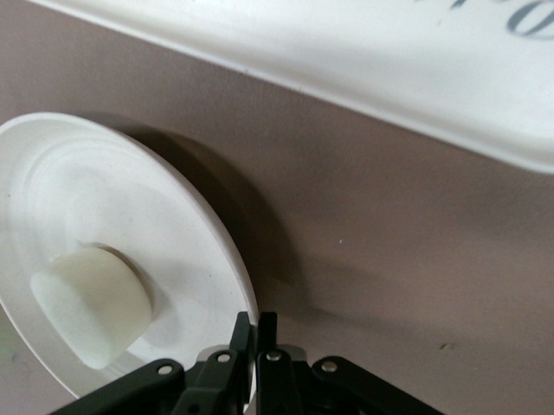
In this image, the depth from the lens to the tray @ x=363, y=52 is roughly 120 millimeters.
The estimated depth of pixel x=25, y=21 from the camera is 184 millimeters.
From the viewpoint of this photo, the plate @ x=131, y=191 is 168 millimeters away.
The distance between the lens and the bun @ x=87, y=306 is 166 millimeters.
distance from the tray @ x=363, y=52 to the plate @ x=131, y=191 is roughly 125 millimeters
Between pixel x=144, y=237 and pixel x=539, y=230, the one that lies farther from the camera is pixel x=144, y=237.
